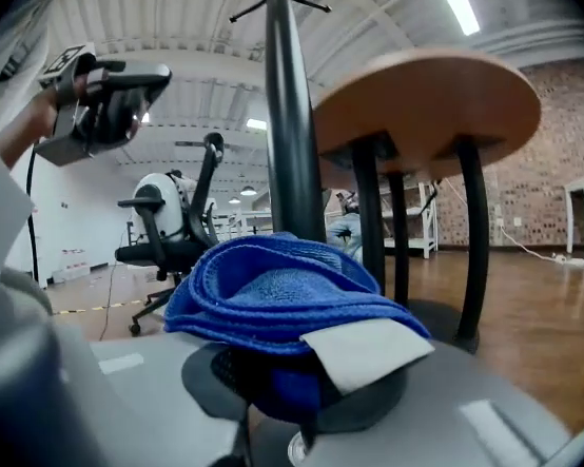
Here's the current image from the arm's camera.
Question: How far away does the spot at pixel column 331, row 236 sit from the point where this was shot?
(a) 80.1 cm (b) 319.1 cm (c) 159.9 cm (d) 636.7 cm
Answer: (c)

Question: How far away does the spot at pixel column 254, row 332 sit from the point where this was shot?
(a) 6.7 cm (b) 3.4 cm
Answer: (a)

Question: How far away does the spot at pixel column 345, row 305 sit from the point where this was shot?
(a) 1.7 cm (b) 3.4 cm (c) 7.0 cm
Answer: (c)

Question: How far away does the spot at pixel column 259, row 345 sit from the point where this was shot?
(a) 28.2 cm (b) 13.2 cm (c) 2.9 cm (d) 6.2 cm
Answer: (d)

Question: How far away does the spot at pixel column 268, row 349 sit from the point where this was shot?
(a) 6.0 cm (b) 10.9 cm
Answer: (a)

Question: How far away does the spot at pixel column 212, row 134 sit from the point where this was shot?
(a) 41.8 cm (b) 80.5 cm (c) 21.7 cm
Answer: (b)

